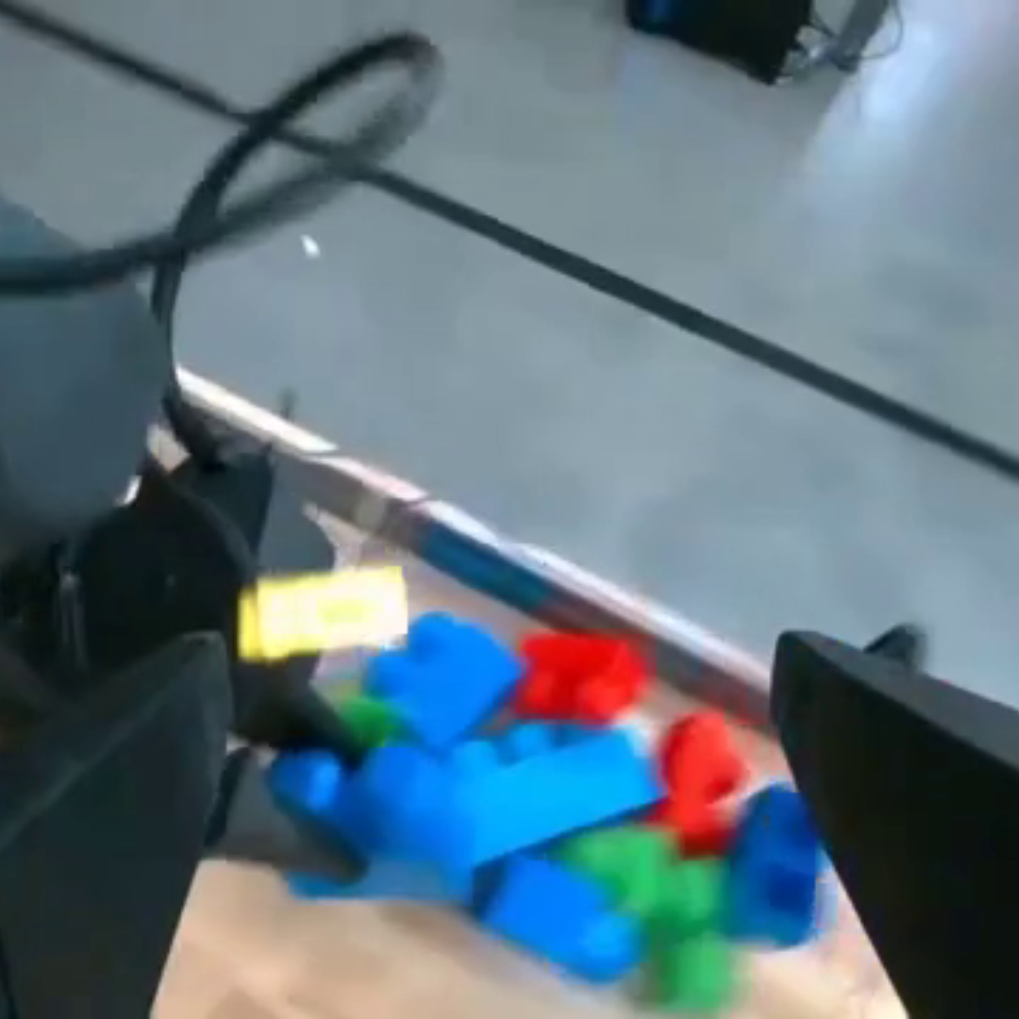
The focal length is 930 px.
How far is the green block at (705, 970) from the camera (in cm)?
40.0
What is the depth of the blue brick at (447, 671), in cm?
44.2
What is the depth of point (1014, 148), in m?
2.53
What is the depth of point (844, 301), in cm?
210.5
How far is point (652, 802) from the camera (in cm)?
44.5
